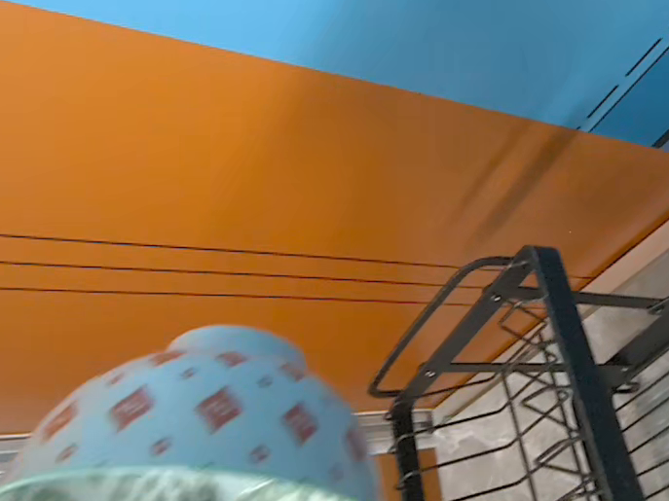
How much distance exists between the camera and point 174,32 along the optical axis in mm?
358

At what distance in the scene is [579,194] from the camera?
1.710 feet

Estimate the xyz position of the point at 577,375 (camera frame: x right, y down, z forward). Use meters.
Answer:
(0.115, 0.055, 0.298)

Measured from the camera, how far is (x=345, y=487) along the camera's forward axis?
0.207 meters

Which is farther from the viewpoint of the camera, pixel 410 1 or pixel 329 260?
pixel 329 260

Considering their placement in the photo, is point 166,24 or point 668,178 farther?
point 668,178

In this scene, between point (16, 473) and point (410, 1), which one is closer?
point (16, 473)

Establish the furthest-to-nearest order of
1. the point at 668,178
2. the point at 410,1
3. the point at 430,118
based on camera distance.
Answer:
the point at 668,178, the point at 430,118, the point at 410,1

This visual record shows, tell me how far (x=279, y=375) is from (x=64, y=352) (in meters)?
0.501

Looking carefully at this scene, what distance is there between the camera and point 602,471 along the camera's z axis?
277mm

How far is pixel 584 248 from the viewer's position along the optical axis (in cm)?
60.6

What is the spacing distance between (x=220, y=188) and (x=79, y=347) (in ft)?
0.852

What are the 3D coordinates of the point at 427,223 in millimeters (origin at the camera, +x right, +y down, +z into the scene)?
(80, -22, 538)

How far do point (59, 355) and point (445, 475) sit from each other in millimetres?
492

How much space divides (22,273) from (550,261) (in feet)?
1.288

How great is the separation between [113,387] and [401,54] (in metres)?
0.237

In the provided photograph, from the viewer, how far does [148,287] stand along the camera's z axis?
585 millimetres

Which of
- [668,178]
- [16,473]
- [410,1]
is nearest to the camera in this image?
[16,473]

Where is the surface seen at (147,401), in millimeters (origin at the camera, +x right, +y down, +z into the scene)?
(-48, 38, 206)

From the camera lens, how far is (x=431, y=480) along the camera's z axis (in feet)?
3.088

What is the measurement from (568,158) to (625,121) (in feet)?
0.175

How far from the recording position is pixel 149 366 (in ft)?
0.714

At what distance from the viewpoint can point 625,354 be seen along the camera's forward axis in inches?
20.14
